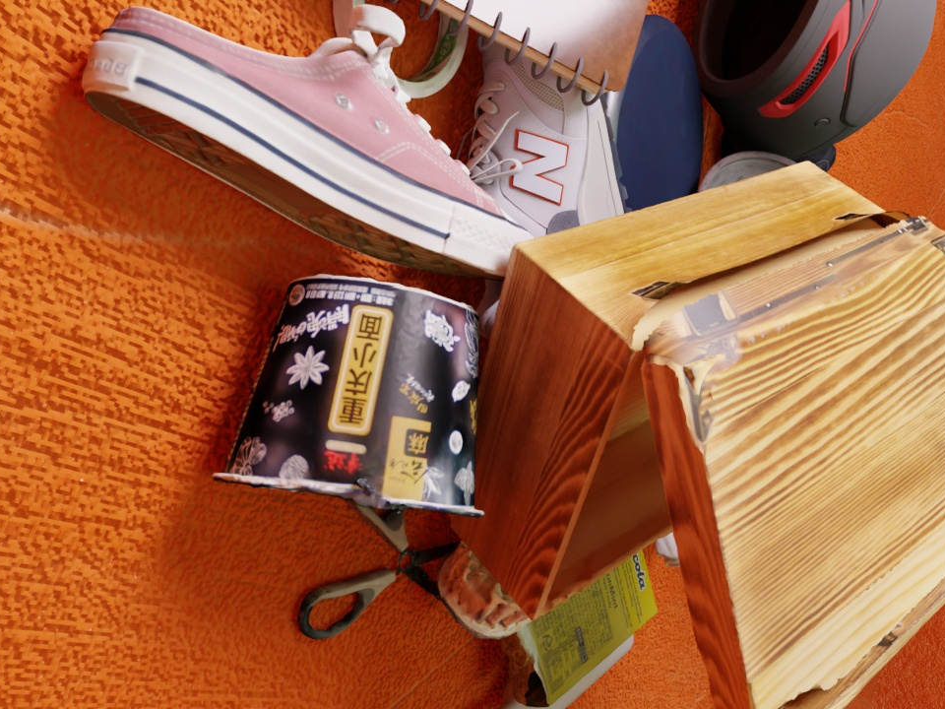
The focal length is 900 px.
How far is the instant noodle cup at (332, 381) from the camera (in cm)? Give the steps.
Endpoints: (214, 474), (474, 474)
Real span ~ 13.9 cm
Span in pixels = 474 - 214 = 260 px
Depth = focal length * real span / span in pixels = 900 * 13.9 / 260 = 48.1 cm
